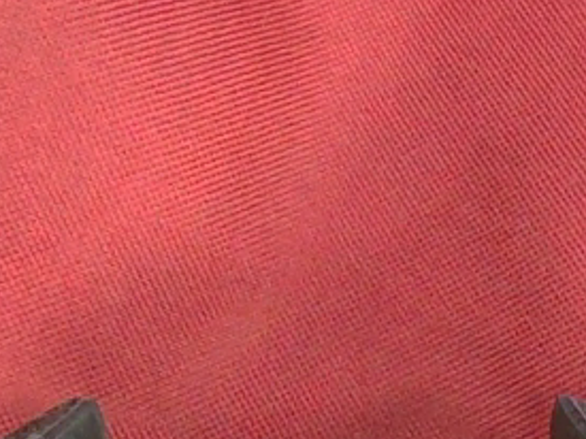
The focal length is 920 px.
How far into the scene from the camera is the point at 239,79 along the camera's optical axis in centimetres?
16.9

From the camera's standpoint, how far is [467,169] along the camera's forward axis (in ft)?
0.57

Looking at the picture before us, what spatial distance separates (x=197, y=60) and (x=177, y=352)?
0.05 m

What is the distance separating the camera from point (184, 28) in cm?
16.8

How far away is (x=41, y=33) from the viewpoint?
163 millimetres

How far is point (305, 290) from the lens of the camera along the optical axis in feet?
0.56

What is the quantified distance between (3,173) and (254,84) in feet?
0.15

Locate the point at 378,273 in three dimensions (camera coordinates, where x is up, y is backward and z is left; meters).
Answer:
(-0.010, -0.172, -0.016)

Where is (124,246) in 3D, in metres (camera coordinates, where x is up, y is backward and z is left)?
(-0.005, -0.165, 0.029)

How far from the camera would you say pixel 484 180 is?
0.17 meters

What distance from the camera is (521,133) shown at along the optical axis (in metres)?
0.18

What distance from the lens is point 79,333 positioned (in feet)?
0.54

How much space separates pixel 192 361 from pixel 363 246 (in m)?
0.04

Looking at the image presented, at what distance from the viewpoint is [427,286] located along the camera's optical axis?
0.568ft

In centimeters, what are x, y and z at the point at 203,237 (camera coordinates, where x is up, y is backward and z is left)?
(-0.4, -16.7, 1.6)

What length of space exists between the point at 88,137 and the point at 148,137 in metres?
0.01

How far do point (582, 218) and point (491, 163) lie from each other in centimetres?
2.1

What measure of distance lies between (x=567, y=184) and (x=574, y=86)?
0.062 feet
